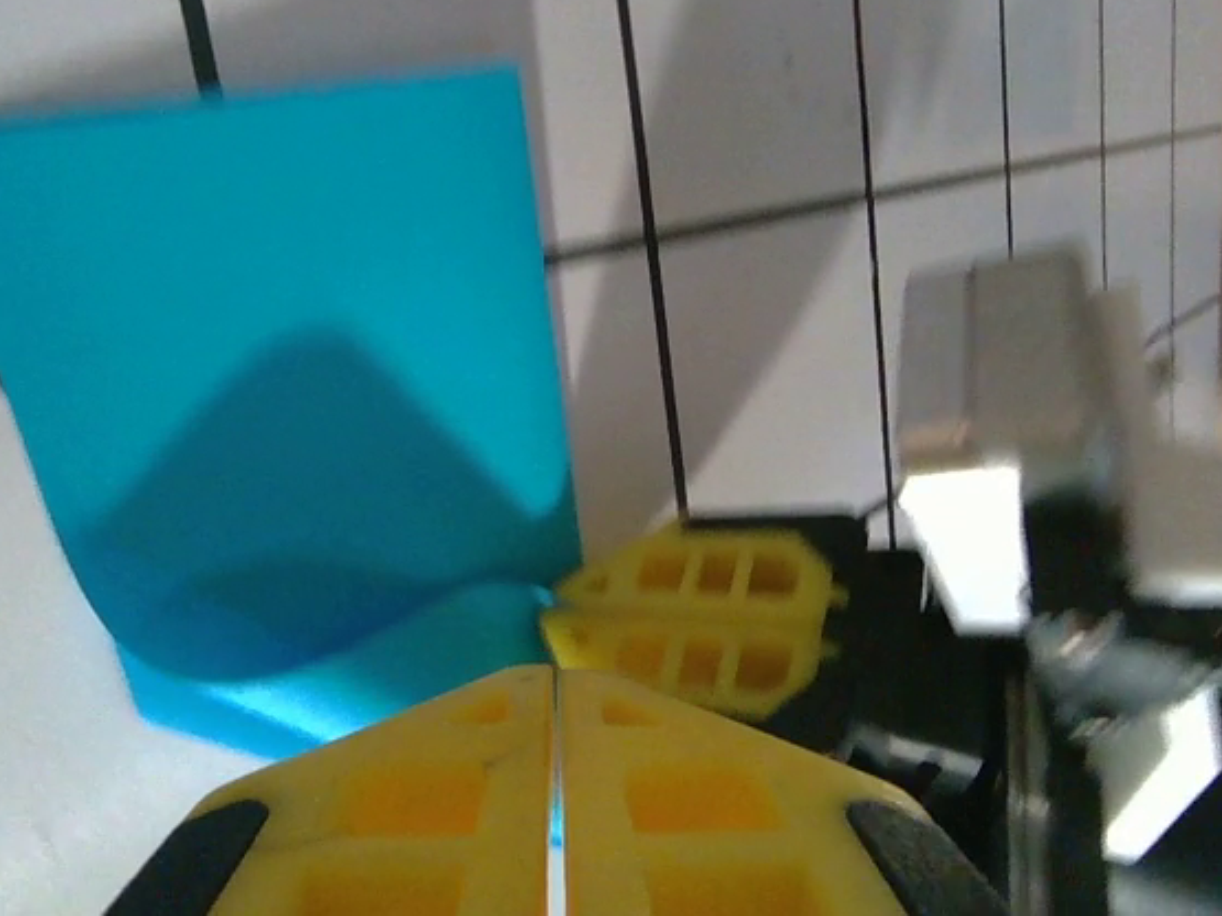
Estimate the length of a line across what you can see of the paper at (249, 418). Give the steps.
Actual span ≈ 10.4 cm
Edge pixels: (26, 449), (560, 376)
Span in the image = √((560 - 26)² + (449 - 376)²) = 539 px
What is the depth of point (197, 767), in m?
0.15
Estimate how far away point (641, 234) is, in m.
0.21
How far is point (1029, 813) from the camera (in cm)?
13.5
